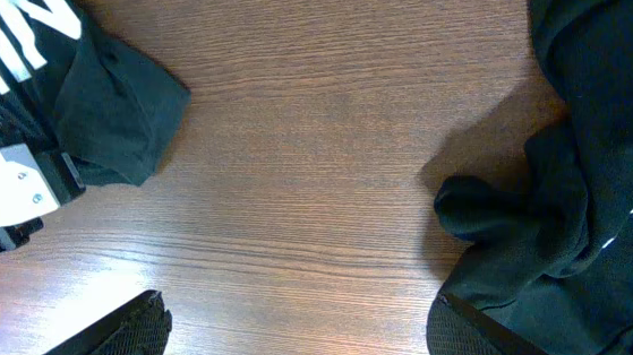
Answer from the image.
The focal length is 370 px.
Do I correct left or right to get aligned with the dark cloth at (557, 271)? Hmm, right.
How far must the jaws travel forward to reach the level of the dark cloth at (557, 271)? The dark cloth at (557, 271) is 113 mm ahead.
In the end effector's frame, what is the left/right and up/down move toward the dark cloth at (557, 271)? It's 164 mm right and 79 mm down in the gripper's frame.
